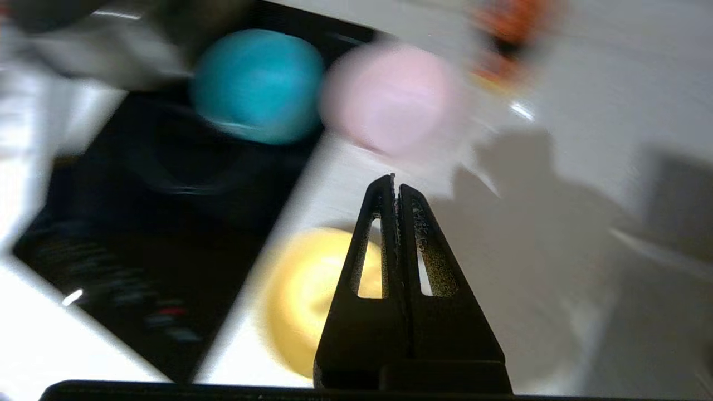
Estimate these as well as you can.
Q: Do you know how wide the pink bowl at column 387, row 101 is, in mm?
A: Approximately 140mm.
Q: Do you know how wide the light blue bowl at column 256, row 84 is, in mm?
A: Approximately 129mm.
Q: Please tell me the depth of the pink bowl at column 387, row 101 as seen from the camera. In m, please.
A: Approximately 0.399m.
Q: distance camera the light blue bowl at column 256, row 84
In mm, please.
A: Approximately 401mm.
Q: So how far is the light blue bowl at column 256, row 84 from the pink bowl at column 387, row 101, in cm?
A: Approximately 14.6cm.
